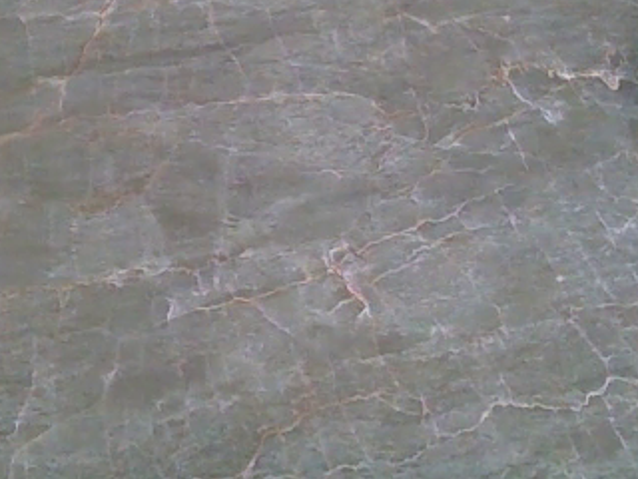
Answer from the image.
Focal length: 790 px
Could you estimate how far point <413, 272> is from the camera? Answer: 205 millimeters
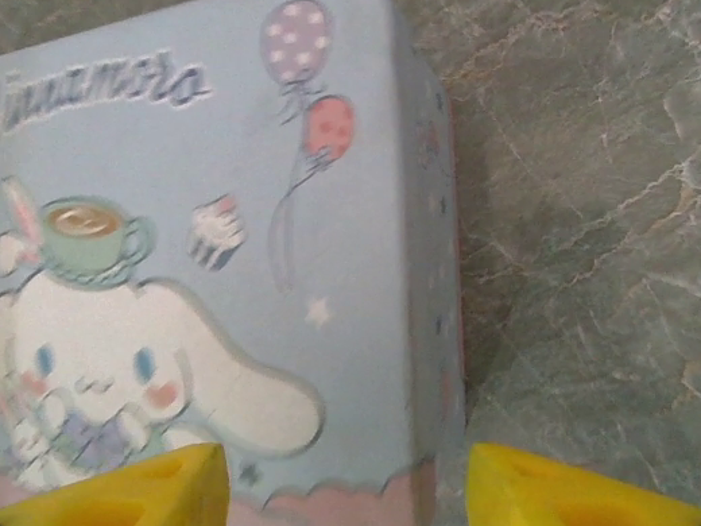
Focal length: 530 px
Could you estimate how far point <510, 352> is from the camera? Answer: 167 millimeters
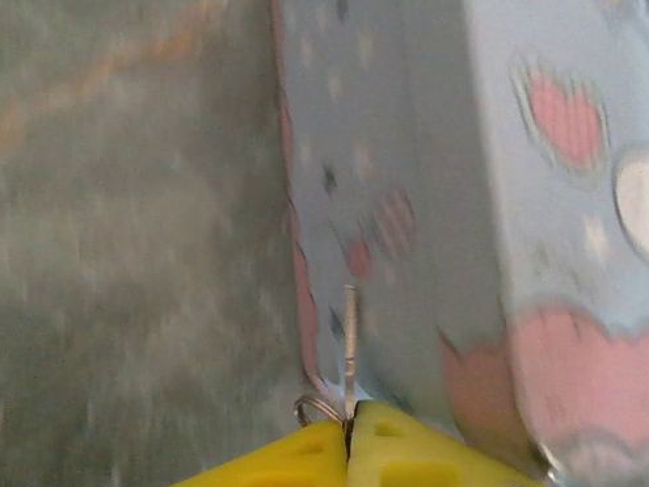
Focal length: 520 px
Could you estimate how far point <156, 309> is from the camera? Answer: 115 millimeters
